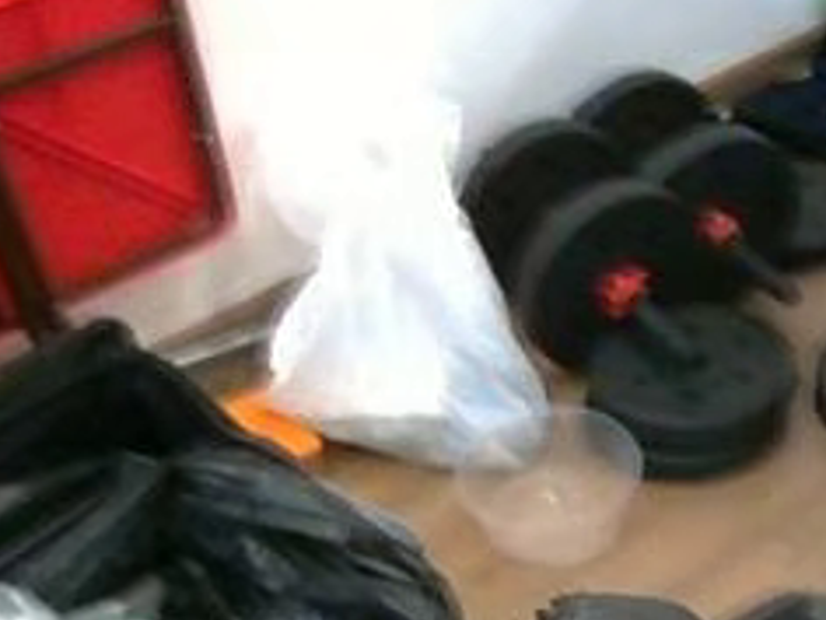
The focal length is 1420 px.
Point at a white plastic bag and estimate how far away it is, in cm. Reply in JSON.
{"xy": [400, 359], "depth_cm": 133.9}
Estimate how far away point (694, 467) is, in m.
1.301
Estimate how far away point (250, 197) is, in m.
1.453
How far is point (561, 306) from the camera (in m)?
1.367
